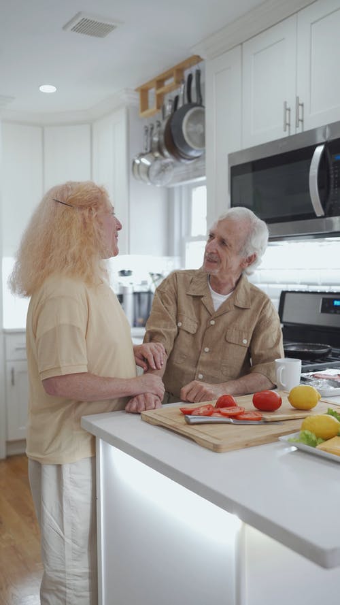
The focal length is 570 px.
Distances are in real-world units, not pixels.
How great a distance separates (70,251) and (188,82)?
2.31 metres

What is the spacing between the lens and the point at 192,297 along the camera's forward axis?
203 centimetres

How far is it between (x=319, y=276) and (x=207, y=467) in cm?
209

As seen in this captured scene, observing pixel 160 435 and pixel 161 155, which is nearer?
pixel 160 435

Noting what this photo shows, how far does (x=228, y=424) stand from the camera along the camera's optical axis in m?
1.33

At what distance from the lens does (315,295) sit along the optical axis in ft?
9.64

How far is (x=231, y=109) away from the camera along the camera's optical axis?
3020 millimetres

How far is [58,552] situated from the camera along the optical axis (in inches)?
60.0

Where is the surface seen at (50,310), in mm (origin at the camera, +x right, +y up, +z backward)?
(-303, -21, -1446)

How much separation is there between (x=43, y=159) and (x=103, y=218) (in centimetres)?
326

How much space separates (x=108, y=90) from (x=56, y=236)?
2.85 meters

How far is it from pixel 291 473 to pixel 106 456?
1.84 ft

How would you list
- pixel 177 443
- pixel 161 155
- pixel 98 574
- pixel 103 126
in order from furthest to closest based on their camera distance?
1. pixel 103 126
2. pixel 161 155
3. pixel 98 574
4. pixel 177 443

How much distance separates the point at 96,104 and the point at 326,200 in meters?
2.58

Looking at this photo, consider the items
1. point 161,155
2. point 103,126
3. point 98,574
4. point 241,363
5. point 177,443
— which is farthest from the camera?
point 103,126

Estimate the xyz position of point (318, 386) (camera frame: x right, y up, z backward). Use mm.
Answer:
(465, -264, -1781)

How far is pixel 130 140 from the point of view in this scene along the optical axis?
164 inches

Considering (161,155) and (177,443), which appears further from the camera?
(161,155)

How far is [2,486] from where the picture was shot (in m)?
3.44

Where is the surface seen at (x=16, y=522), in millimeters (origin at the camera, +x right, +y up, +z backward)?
(-784, -1126, -2910)

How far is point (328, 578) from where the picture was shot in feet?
3.35

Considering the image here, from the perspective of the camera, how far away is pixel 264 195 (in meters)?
2.75
